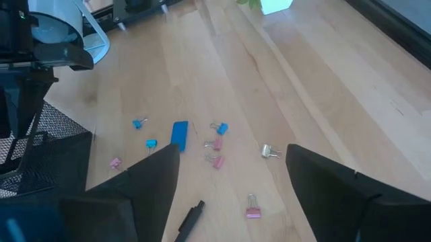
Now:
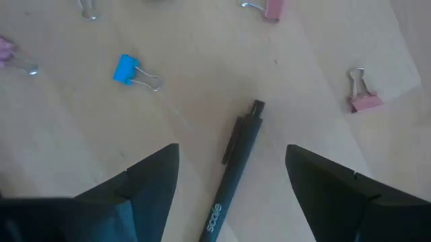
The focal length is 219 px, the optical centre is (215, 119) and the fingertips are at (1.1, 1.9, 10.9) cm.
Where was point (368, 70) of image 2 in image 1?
[257, 196]
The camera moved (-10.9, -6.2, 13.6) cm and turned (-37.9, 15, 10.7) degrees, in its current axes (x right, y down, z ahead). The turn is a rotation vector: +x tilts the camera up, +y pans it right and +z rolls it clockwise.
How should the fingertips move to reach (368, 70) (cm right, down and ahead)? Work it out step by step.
Match in image 1: (257, 196)
Lens distortion: small
Without the rotation = (257, 196) rotated by (37.9, -15, -10.7) degrees = (197, 42)
Shift in x = 197 − 368 = -171 px
Pixels from centre = 197 − 215 = -18 px
Depth = (focal length × move right − pixels from centre × move ahead) ÷ shift = (219 × (-10.9) − (-18) × 13.6) ÷ (-171) = (-2387.1 − (-244.8)) ÷ (-171) = -2142.3 ÷ (-171) = 12.5 cm
Right of the camera ≈ 8.9 cm
Down from the camera ≈ -2.8 cm
From the fingertips = (right, down, depth) − fingertips = (8.9, -2.8, 12.5) − (1.1, 1.9, 10.9) = (7.8, -4.7, 1.6) cm
Between the fingers? no
